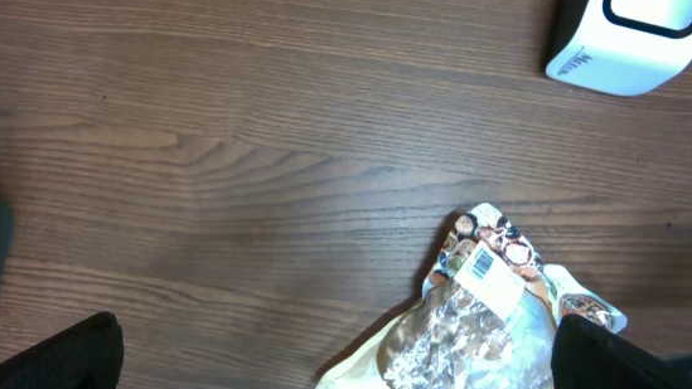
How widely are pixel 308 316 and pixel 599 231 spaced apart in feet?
0.853

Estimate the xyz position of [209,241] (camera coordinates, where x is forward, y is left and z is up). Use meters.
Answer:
(0.342, 0.115, -0.039)

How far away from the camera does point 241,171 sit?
0.348 meters

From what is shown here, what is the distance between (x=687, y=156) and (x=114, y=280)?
0.508m

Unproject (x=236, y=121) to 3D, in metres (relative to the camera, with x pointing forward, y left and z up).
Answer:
(0.352, 0.095, 0.063)

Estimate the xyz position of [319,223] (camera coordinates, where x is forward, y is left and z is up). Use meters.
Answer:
(0.347, 0.023, -0.024)

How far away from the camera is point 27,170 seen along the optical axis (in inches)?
13.39

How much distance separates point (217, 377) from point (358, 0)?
347 mm

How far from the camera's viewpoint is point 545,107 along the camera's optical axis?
36.5 centimetres

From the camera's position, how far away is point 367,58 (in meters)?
0.361

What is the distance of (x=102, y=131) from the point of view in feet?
1.134

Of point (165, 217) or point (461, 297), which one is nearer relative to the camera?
point (461, 297)

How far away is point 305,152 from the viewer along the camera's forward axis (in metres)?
0.352

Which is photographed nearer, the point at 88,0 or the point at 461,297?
the point at 461,297

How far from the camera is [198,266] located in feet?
1.115

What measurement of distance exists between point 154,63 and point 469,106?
0.279m

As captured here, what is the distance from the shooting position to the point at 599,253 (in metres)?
0.356

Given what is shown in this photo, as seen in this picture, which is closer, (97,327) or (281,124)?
(97,327)

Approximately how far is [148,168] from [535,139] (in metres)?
0.336

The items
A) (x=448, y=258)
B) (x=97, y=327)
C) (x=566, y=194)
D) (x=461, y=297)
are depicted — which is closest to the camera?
(x=97, y=327)

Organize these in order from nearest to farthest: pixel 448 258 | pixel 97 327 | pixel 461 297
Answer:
pixel 97 327 < pixel 461 297 < pixel 448 258

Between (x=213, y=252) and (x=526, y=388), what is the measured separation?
0.890 ft

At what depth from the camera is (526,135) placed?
362 mm
